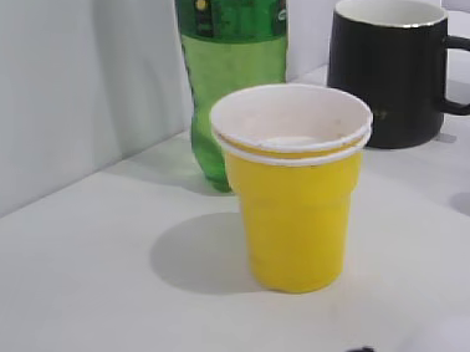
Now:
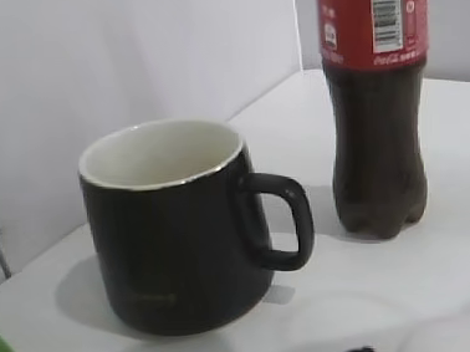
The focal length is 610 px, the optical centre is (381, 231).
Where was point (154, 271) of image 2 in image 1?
[373, 92]
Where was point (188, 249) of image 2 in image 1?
[399, 79]
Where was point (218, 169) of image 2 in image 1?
[431, 24]
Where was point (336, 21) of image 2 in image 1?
out of view
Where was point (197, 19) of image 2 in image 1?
out of view
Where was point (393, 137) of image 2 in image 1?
out of view
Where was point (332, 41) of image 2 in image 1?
out of view
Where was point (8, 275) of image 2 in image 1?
hidden
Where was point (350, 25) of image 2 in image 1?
out of view
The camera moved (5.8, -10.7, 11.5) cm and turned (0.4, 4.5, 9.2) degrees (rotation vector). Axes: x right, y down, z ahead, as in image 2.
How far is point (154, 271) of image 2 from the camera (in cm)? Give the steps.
Same point in image 1: (373, 92)
Lens distortion: small
With the camera's turn undone = (373, 92) rotated by (-0.4, -4.5, -9.2) degrees = (303, 103)
Shift in y = 103 - 271 = -168 px
Pixels from centre = 103 - 231 = -128 px
Depth = (focal length × move down - pixels from centre × move ahead) / shift = (610 × (-10.7) - (-128) × 11.5) / (-168) = (-6527 - (-1472)) / (-168) = -5055 / (-168) = 30.1 cm
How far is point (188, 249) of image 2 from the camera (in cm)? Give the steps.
Same point in image 1: (399, 79)
Lens distortion: small
With the camera's turn undone = (399, 79) rotated by (-0.4, -4.5, -9.2) degrees = (327, 86)
Shift in y = 86 - 249 = -163 px
Pixels from centre = 86 - 231 = -145 px
Depth = (focal length × move down - pixels from centre × move ahead) / shift = (610 × (-10.7) - (-145) × 11.5) / (-163) = (-6527 - (-1667.5)) / (-163) = -4859.5 / (-163) = 29.8 cm
